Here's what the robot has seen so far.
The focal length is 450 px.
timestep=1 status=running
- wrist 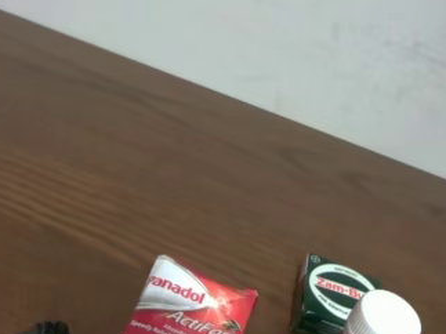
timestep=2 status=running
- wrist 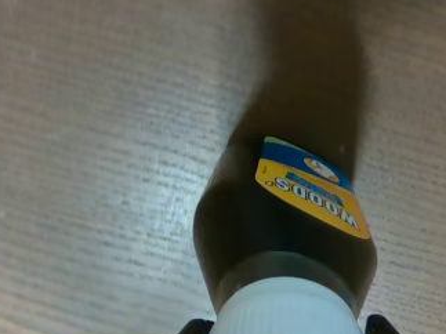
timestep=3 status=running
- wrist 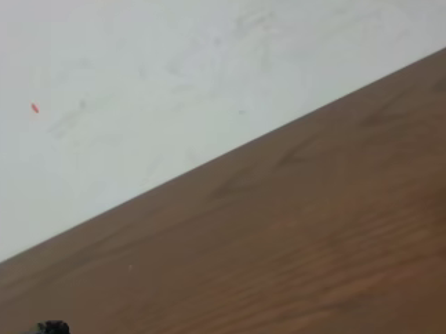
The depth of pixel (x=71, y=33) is 579mm.
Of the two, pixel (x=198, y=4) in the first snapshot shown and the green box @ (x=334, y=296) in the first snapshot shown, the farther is pixel (x=198, y=4) in the first snapshot shown.
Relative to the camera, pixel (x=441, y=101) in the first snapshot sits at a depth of 560mm.
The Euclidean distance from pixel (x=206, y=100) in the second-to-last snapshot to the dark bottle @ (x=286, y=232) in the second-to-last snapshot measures 78mm.
